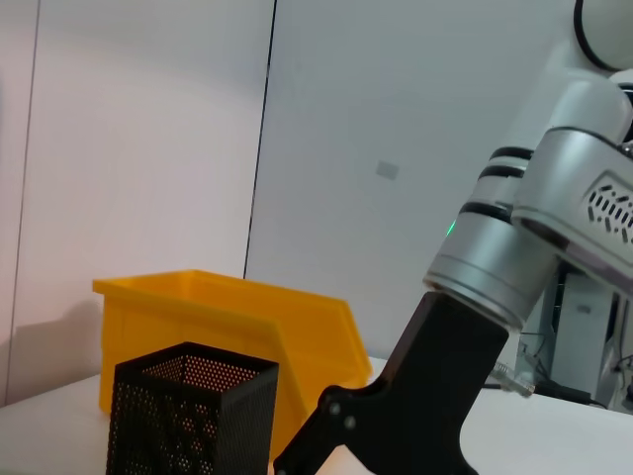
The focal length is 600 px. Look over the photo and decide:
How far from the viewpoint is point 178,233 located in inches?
29.35

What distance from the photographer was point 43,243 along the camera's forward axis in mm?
566

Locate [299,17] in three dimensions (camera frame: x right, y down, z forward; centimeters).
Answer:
(-1.5, -31.9, 86.7)

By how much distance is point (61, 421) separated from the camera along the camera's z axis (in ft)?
1.679

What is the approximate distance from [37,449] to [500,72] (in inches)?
26.24

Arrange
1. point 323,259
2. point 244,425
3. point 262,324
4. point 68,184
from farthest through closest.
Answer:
point 323,259 > point 68,184 > point 262,324 > point 244,425

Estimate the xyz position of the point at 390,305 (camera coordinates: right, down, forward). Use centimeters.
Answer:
(11.1, 9.0, 83.6)

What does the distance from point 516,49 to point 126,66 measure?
47.8 centimetres

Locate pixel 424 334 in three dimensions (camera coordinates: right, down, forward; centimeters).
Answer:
(5.6, 4.6, 29.5)

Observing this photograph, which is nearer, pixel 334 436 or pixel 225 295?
pixel 334 436

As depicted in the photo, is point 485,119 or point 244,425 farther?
point 485,119

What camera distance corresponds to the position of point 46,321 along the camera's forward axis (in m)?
0.584

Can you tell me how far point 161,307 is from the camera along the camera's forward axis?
48.7 cm

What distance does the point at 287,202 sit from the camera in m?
0.881

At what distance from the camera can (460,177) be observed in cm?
80.1

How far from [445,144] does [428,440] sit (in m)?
0.573

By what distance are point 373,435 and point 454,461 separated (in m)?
0.040

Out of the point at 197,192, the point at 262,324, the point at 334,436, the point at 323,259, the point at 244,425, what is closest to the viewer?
the point at 334,436

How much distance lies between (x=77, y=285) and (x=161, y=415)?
1.073 feet

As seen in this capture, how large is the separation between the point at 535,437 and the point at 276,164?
499mm

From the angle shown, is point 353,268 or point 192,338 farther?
point 353,268

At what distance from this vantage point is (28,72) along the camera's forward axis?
0.524m

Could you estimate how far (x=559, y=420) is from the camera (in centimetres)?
66.2
